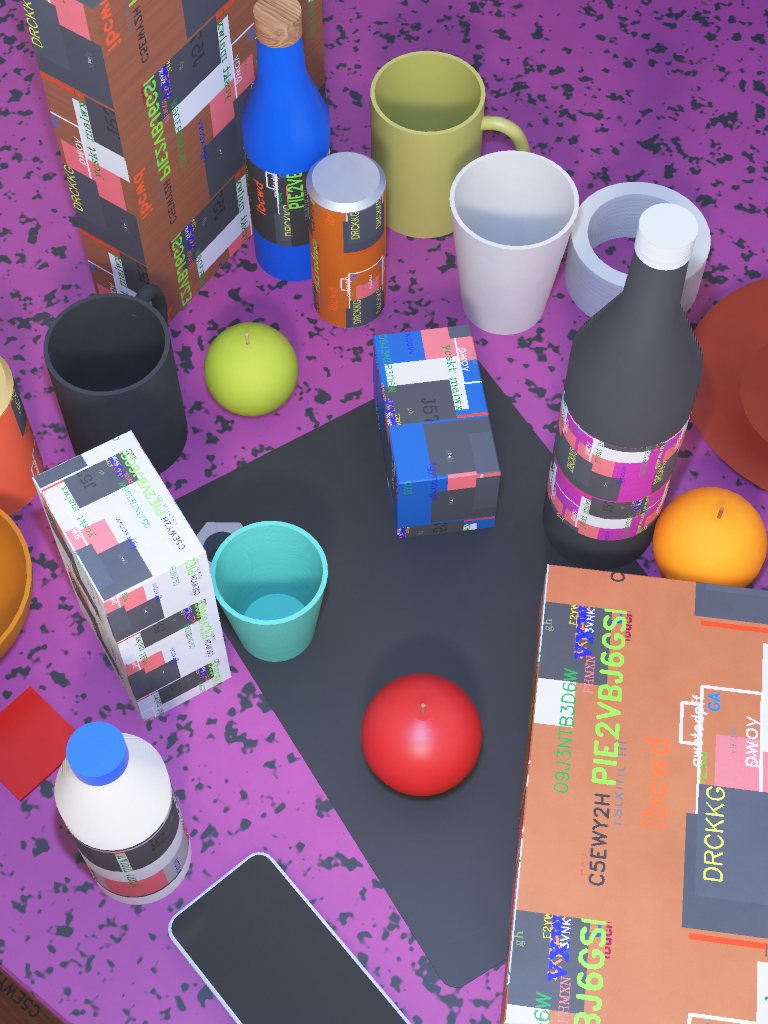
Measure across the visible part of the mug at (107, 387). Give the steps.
True size ≈ 7.9 cm
Edges: (56, 396), (177, 375)
Size in pixels = √((177 − 56)² + (396 − 375)²) = 123 px
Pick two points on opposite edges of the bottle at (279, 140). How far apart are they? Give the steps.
True size ≈ 5.8 cm
Edges: (243, 142), (330, 138)
Size in pixels = √((330 − 243)² + (142 − 138)²) = 87 px
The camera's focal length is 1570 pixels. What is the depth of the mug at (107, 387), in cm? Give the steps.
Depth = focal length × true size ÷ size in pixels = 1570 × 7.9 ÷ 123 = 100.8 cm
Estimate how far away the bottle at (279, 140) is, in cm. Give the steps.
Depth = focal length × true size ÷ size in pixels = 1570 × 5.8 ÷ 87 = 104.7 cm
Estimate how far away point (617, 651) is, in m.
0.953
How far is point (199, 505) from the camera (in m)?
1.066
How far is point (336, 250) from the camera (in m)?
1.063
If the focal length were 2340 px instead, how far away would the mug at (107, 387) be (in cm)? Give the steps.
Depth = focal length × true size ÷ size in pixels = 2340 × 7.9 ÷ 123 = 150.3 cm
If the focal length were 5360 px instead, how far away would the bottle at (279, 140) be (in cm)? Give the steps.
Depth = focal length × true size ÷ size in pixels = 5360 × 5.8 ÷ 87 = 357.3 cm
